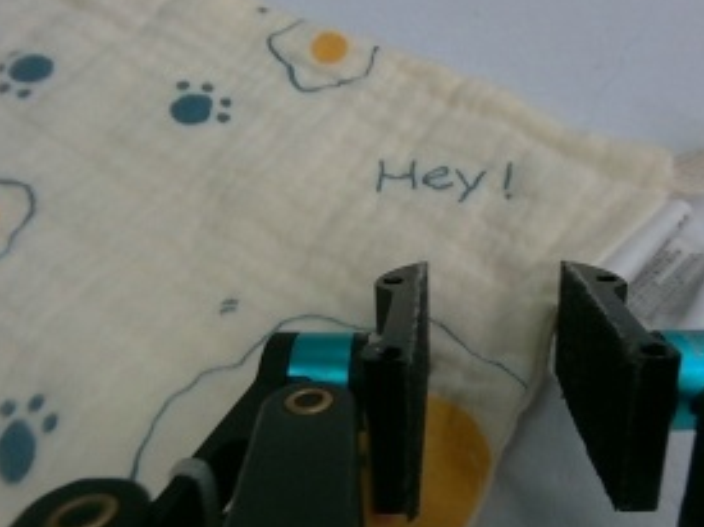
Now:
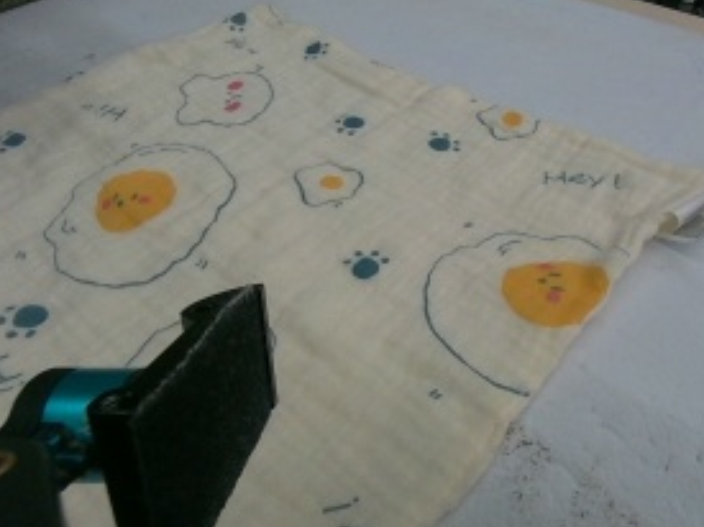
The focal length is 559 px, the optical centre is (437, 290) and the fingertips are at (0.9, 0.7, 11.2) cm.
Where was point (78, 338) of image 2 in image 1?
out of view
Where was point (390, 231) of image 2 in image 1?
[70, 338]
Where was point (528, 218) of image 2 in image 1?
[340, 278]
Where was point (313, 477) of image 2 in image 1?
out of view
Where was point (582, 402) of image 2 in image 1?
out of view
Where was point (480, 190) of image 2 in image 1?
[256, 214]
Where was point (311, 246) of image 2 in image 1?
out of view
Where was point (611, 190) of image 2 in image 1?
[496, 204]
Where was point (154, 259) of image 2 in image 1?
out of view
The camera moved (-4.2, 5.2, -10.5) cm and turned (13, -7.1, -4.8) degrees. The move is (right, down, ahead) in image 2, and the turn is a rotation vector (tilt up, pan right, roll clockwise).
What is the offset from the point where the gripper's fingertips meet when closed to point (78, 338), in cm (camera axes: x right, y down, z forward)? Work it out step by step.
Same point in image 1: out of view, so can't triangulate
Estimated depth ≈ 18.8 cm
Right of the camera = (x − centre x) × depth ÷ focal length = (78 − 437) × 18.8 ÷ 559 = -12.1 cm
Down from the camera = (y − centre y) × depth ÷ focal length = (338 − 290) × 18.8 ÷ 559 = 1.6 cm
From the fingertips = (right, down, depth) − fingertips = (-12.1, 1.6, 18.8) − (0.9, 0.7, 11.2) = (-13.0, 0.9, 7.6) cm
Between the fingers? no
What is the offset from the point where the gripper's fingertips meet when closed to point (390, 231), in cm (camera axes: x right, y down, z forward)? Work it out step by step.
Same point in image 1: (70, 338)
Lens distortion: small
With the camera's turn undone = (70, 338) rotated by (-13, 7.1, 4.8) degrees = (143, 435)
Parallax in x = 143 − 390 = -247 px
Pixels from centre = 143 − 437 = -294 px
Depth = (focal length × move right − pixels from centre × move ahead) ÷ parallax = (559 × (-4.2) − (-294) × (-10.5)) ÷ (-247) = (-2347.8 − 3087) ÷ (-247) = -5434.8 ÷ (-247) = 22.0 cm
Right of the camera = (x − centre x) × depth ÷ focal length = (390 − 437) × 22.0 ÷ 559 = -1.8 cm
Down from the camera = (y − centre y) × depth ÷ focal length = (231 − 290) × 22.0 ÷ 559 = -2.3 cm
From the fingertips = (right, down, depth) − fingertips = (-1.8, -2.3, 22.0) − (0.9, 0.7, 11.2) = (-2.7, -3.0, 10.8) cm
Between the fingers? no
